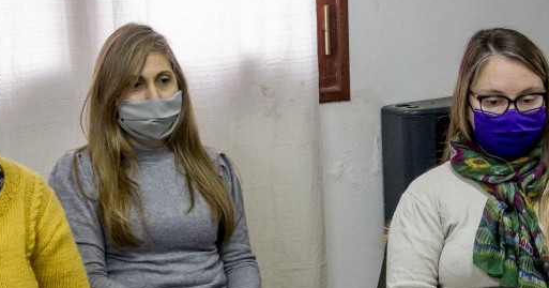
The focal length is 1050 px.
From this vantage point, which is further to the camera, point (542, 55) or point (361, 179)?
point (361, 179)

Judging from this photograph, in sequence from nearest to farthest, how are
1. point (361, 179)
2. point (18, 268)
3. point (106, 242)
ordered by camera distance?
point (18, 268)
point (106, 242)
point (361, 179)

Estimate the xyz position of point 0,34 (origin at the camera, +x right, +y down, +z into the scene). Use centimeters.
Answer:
(-66, -26, 260)

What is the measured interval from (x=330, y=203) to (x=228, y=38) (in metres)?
0.63

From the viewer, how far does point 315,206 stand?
301 cm

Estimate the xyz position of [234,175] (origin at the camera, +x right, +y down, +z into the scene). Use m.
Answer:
(-0.10, 0.08, 2.54)

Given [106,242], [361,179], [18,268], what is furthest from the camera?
[361,179]

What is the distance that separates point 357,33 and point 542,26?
70cm

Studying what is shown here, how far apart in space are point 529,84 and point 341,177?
1029 mm

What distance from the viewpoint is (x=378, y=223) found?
323cm

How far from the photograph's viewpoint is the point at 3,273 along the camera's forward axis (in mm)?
1893

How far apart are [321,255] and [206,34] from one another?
731mm

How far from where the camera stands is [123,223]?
2.31 metres

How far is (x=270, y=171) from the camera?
2.95 m

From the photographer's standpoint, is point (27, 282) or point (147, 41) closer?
point (27, 282)

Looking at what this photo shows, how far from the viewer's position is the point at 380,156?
3191mm

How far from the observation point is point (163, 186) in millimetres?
2396

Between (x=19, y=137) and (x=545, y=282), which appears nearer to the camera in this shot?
(x=545, y=282)

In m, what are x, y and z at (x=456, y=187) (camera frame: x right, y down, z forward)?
(0.39, 0.09, 2.20)

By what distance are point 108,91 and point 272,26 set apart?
667 millimetres

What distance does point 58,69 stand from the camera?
268 centimetres

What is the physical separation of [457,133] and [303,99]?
2.53ft

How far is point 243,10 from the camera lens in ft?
9.33
